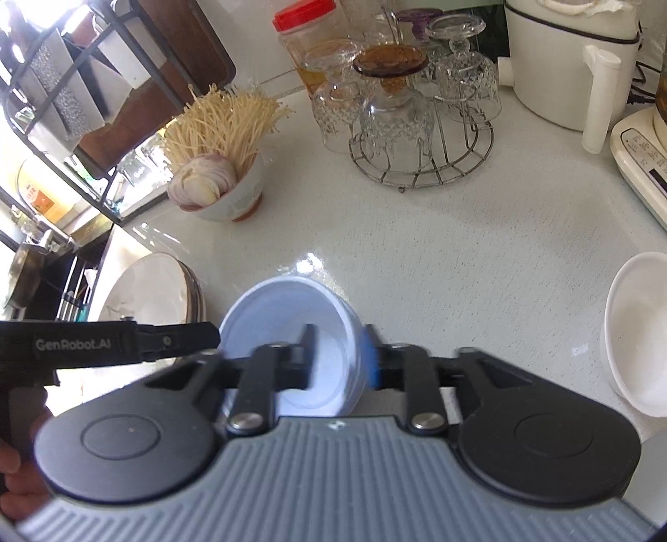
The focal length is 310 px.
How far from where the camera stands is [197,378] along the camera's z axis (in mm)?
72

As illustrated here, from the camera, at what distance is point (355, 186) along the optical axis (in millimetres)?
334

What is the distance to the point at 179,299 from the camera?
0.976 feet

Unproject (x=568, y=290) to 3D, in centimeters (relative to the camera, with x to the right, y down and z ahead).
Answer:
(18.8, 2.8, 20.0)

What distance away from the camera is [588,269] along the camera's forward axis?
0.655 ft

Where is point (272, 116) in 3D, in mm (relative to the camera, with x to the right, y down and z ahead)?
(-74, -157, 318)

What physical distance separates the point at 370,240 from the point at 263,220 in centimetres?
13.9

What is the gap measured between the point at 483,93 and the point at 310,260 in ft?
0.804

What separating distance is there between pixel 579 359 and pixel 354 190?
275 mm

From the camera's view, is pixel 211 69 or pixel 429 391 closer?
pixel 429 391

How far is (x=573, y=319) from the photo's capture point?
0.615 ft

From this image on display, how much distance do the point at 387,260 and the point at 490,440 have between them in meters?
0.232

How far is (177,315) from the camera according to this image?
0.295 m

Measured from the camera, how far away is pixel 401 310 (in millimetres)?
247

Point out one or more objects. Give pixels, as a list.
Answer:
- white bowl (638, 334)

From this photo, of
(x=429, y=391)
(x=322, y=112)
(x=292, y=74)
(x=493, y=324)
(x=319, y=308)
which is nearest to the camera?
(x=429, y=391)

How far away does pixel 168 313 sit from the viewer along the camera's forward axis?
30.8cm

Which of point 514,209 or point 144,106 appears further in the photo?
point 144,106
